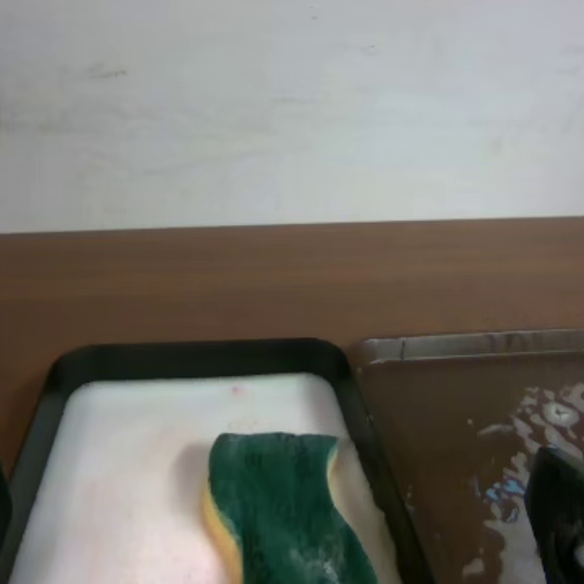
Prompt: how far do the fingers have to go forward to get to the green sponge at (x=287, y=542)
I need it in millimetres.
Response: Looks like 92 millimetres.

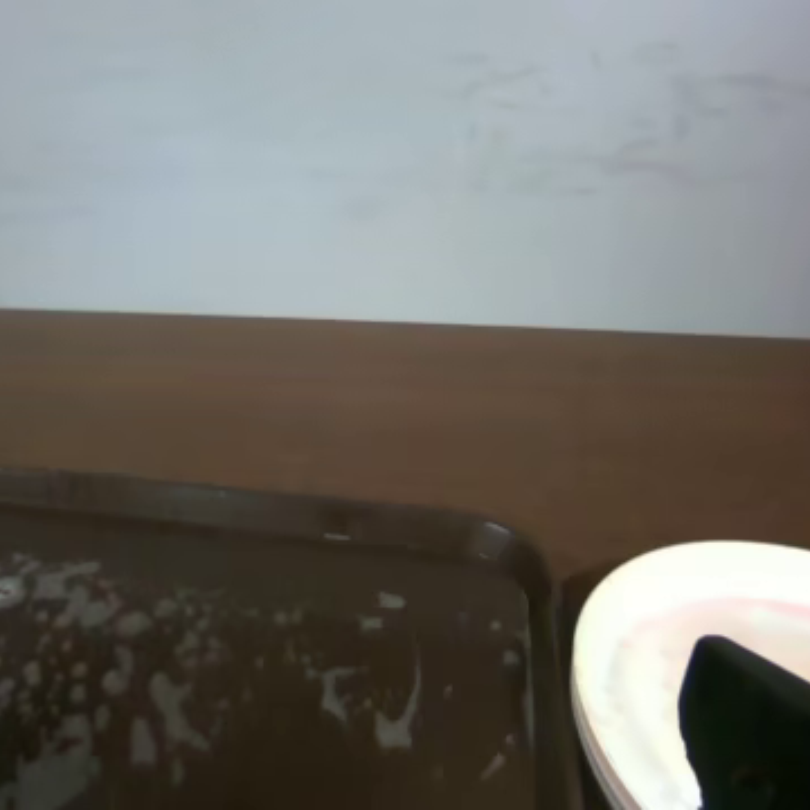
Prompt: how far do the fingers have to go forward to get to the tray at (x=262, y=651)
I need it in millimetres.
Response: Looks like 169 millimetres.

